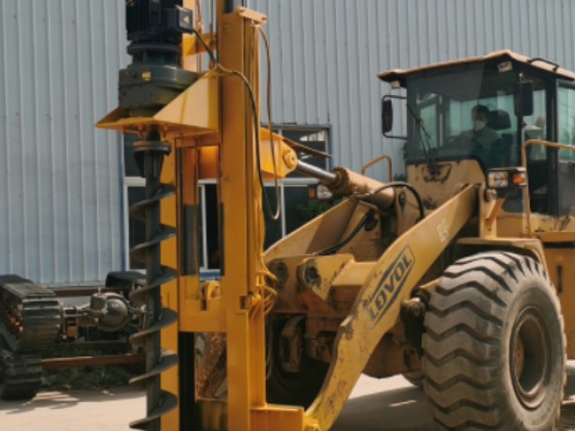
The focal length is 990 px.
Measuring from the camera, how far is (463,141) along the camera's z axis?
8966mm

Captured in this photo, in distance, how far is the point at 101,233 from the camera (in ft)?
48.5

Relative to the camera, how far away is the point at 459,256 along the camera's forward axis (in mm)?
8464

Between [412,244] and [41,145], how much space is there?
8410mm

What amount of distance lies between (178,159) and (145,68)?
803mm

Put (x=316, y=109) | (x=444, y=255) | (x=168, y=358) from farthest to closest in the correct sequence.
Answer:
(x=316, y=109)
(x=444, y=255)
(x=168, y=358)

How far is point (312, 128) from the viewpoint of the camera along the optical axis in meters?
16.5

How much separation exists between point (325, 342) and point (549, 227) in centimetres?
272

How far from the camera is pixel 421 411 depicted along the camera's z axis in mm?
9509

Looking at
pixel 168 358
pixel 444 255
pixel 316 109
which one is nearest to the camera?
pixel 168 358

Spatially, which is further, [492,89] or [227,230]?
[492,89]

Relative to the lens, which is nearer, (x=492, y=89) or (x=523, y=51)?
(x=492, y=89)

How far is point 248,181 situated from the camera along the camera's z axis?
6.47 metres

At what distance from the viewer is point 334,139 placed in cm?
1663

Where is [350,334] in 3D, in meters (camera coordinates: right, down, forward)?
(0.43, 0.81, 6.75)

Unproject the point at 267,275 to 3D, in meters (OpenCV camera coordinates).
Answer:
(-0.14, 0.40, 6.69)

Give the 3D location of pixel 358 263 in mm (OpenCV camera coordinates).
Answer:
(552, 373, 7659)

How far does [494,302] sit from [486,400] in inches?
27.9

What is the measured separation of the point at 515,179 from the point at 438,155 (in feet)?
3.63

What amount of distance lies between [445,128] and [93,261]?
7.21 m

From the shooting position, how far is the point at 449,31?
58.5 ft

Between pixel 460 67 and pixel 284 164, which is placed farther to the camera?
pixel 460 67

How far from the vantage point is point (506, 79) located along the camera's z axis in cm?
891
